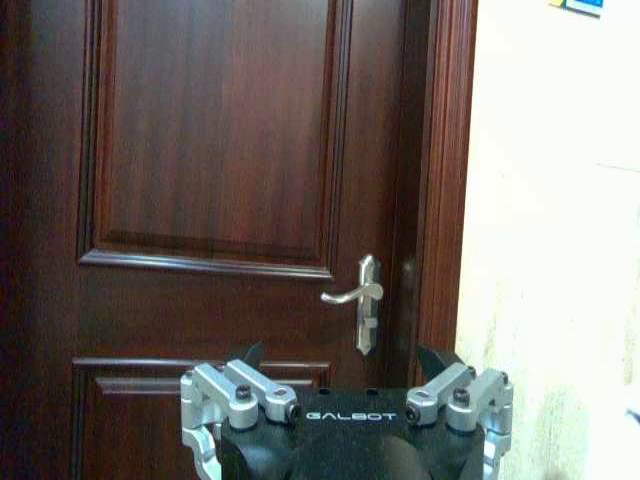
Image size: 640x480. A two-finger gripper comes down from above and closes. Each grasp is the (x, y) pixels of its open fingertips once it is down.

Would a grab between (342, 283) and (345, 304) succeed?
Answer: Yes

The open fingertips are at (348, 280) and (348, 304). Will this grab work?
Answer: Yes

